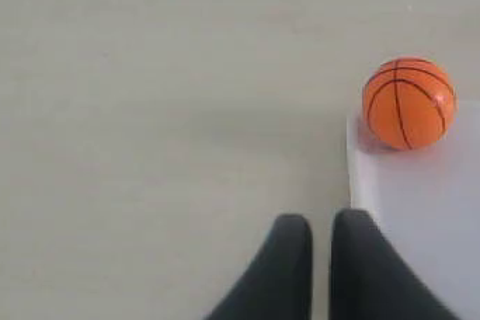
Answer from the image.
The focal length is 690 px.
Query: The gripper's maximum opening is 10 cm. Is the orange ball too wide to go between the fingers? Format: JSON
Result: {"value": false}
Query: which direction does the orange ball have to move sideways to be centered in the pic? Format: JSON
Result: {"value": "left"}
